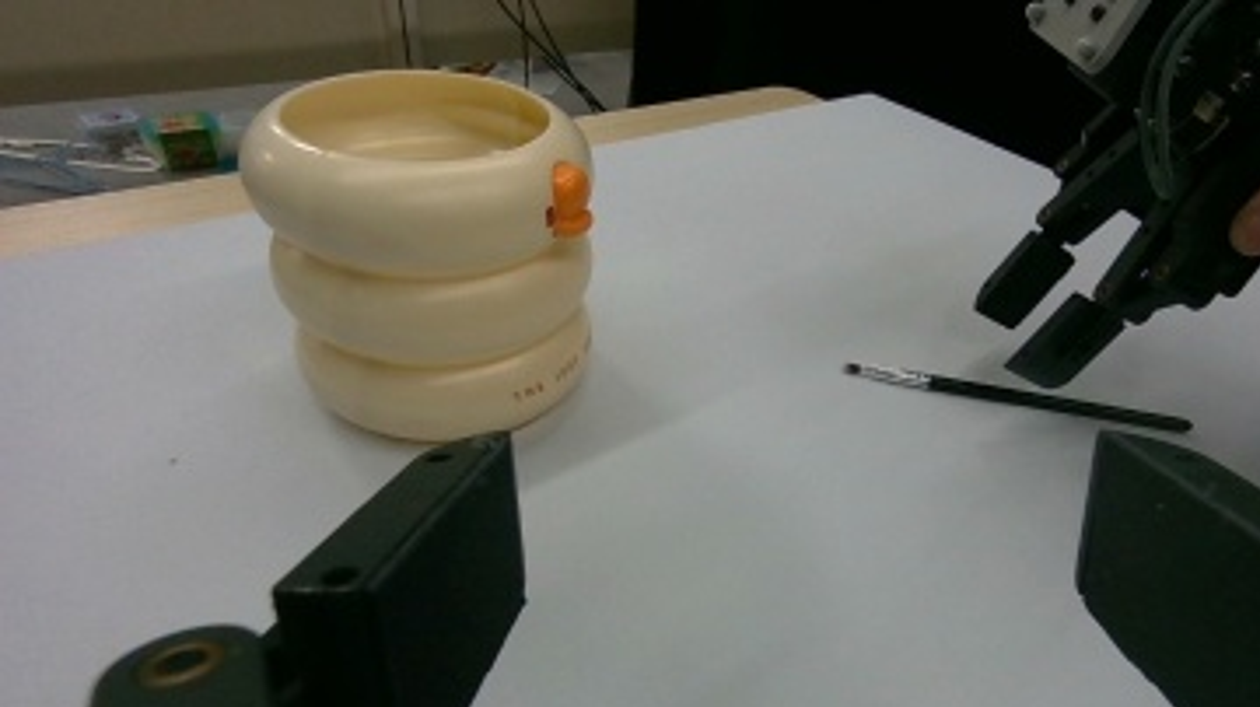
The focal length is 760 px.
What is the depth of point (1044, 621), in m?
0.240
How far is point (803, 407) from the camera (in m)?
0.306
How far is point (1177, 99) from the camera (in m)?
0.233
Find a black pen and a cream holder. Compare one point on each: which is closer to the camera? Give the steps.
Black pen: at (904, 376), depth ≈ 32.9 cm
Cream holder: at (414, 166), depth ≈ 20.5 cm
Comparison: 20.5 < 32.9
Closer to the camera: cream holder
